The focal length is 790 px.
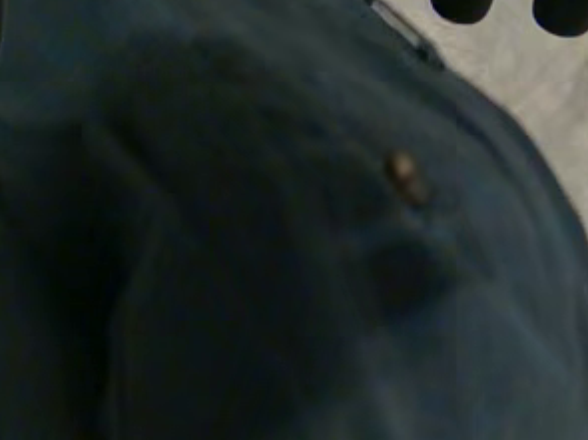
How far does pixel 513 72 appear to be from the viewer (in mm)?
740

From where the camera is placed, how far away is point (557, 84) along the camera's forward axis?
2.357 ft

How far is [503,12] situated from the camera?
2.438ft

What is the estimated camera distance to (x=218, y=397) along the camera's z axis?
0.143 m
